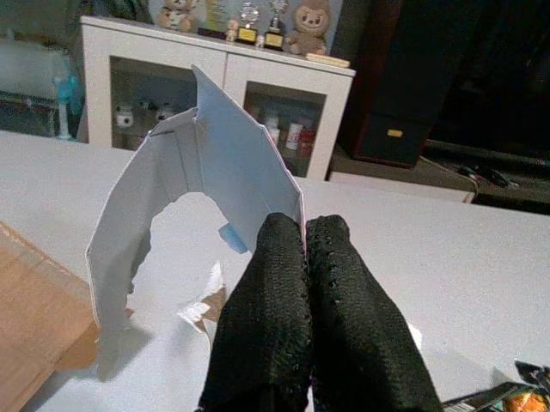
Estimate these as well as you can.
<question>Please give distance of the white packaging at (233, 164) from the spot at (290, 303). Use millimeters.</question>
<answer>87 mm.</answer>
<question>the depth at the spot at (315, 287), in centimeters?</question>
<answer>7.2 cm.</answer>
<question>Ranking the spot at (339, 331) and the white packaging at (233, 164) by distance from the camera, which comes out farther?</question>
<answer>The white packaging at (233, 164).</answer>
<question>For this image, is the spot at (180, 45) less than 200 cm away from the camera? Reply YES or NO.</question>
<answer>YES.</answer>
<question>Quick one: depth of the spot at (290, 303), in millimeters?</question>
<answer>61 mm.</answer>
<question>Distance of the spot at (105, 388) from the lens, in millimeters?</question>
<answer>236 mm.</answer>
